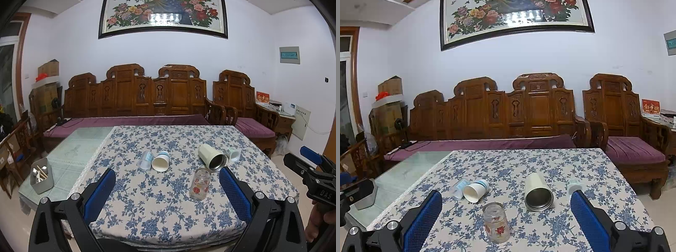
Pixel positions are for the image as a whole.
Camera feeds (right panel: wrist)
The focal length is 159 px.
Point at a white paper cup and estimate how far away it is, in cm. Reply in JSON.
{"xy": [476, 191], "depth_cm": 52.3}
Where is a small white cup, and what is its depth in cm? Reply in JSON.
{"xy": [575, 184], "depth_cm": 48.8}
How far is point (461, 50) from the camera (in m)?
1.580
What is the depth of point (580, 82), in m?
1.414
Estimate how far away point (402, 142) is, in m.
1.805
